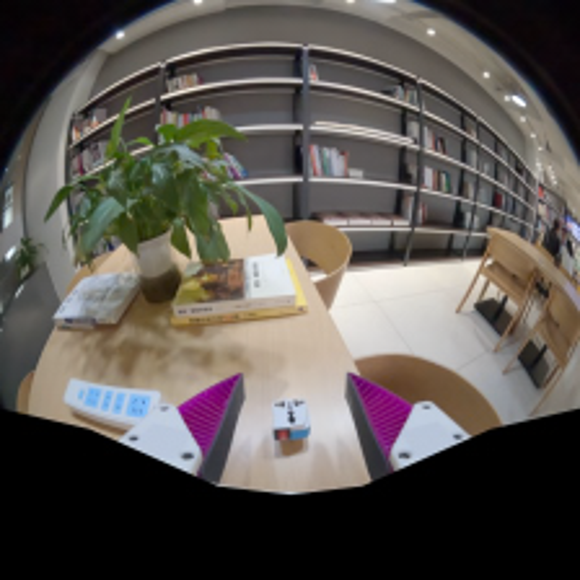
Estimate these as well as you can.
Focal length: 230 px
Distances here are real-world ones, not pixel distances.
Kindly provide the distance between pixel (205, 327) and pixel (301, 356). ~0.17m
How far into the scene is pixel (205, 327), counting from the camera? Its depth is about 0.36m.
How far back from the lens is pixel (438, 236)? 2.38m, roughly.
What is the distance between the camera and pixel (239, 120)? Pixel (239, 120) sits about 1.42m away.
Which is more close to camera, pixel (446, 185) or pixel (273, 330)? Pixel (273, 330) is the nearer one.
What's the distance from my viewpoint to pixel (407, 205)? Its depth is about 1.91m.
